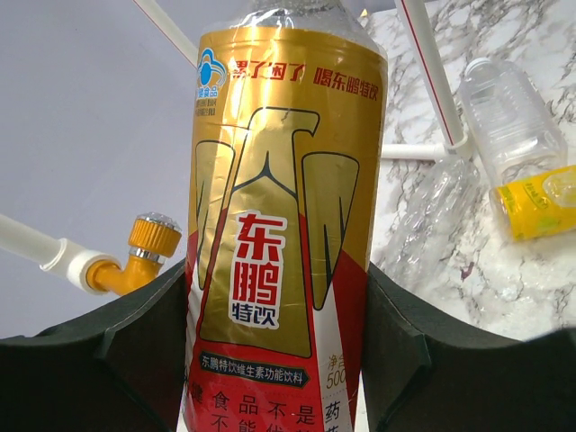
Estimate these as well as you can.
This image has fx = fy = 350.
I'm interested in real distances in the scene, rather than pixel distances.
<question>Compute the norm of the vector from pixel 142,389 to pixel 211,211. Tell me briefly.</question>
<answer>The distance from pixel 142,389 to pixel 211,211 is 4.9 cm.</answer>
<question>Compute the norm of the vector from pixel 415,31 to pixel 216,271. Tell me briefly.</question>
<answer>The distance from pixel 415,31 to pixel 216,271 is 37.0 cm.</answer>
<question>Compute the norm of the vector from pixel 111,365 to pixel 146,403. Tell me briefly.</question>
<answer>The distance from pixel 111,365 to pixel 146,403 is 2.4 cm.</answer>
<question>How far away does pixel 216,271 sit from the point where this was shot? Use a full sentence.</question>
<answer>In this image, the depth of pixel 216,271 is roughly 10.2 cm.</answer>
